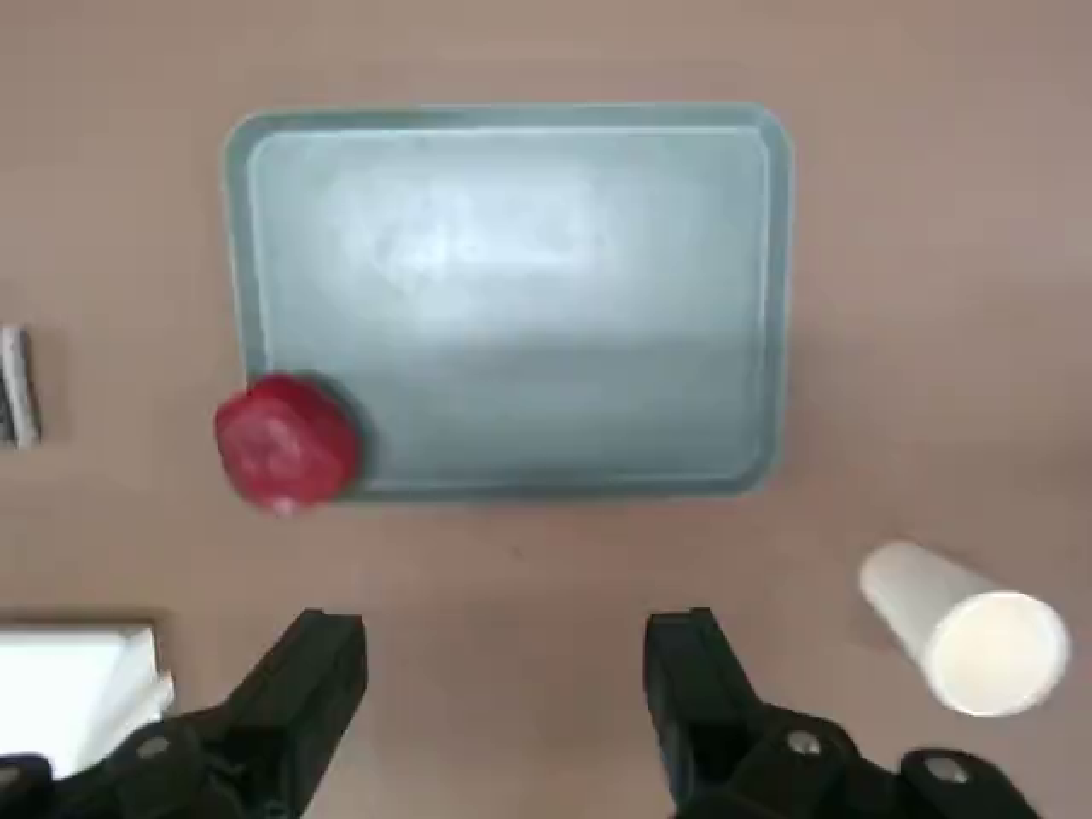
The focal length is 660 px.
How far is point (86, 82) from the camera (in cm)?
39.6
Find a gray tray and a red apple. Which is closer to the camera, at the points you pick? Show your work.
Gray tray: at (512, 289), depth ≈ 42.8 cm
Red apple: at (285, 441), depth ≈ 37.6 cm
Depths: 37.6 < 42.8
Answer: red apple
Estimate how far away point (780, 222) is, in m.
0.426
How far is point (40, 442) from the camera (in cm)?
43.9
